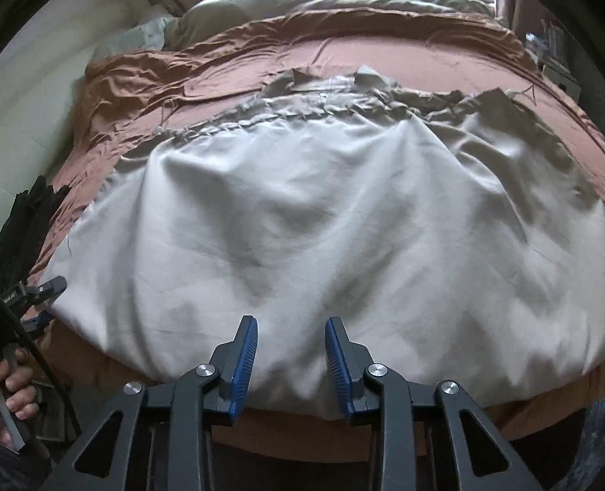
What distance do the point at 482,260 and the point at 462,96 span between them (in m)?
0.229

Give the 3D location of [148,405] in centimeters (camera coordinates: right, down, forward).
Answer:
(-4.8, 4.9, 5.6)

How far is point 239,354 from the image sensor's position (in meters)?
0.085

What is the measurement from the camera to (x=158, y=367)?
0.425 feet

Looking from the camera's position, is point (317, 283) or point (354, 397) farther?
point (317, 283)

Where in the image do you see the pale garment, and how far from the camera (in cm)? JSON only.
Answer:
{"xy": [294, 238], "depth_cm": 16.5}

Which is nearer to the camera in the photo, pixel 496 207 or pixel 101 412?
pixel 101 412

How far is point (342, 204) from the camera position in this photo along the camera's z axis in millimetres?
171

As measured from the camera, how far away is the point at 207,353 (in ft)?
0.433

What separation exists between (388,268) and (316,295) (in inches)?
1.80

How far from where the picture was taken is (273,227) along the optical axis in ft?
0.557

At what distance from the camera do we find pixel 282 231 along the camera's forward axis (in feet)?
0.552

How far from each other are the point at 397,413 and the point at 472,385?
0.088 m

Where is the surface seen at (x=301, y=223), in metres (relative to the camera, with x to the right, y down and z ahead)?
(0.000, -0.014, 0.169)

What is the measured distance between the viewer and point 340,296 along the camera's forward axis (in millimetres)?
140

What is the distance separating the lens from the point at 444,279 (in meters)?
0.130

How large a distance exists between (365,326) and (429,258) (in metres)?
0.056
